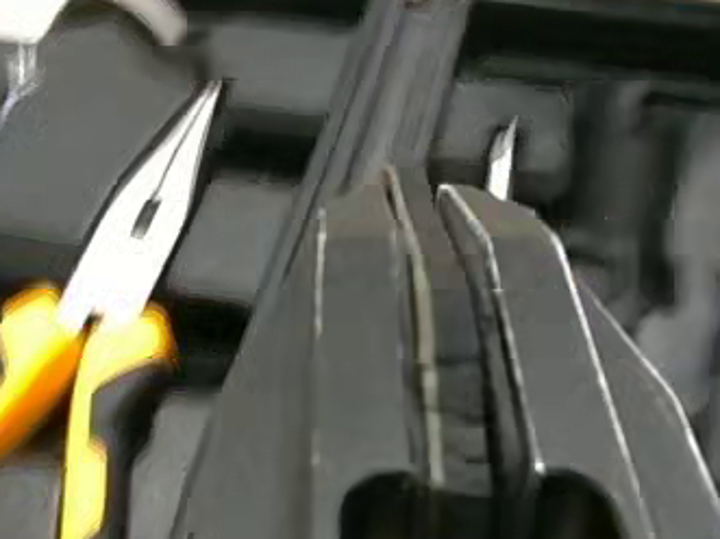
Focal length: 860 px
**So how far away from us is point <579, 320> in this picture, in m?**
About 0.066 metres.

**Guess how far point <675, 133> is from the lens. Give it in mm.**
About 204 millimetres.

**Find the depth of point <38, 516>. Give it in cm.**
About 14.8 centimetres.

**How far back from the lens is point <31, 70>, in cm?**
About 21.4 centimetres.

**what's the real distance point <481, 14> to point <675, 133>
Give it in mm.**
About 57 millimetres.

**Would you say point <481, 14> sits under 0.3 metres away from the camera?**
Yep.

